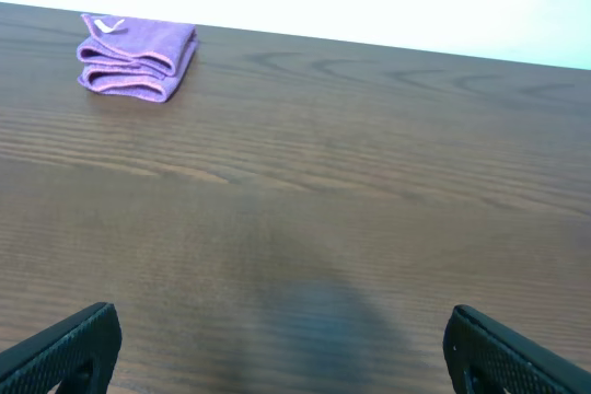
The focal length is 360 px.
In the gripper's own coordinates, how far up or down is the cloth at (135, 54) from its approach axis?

4.3 centimetres up

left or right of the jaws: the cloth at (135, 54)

left

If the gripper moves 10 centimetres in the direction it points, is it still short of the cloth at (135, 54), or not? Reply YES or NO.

YES

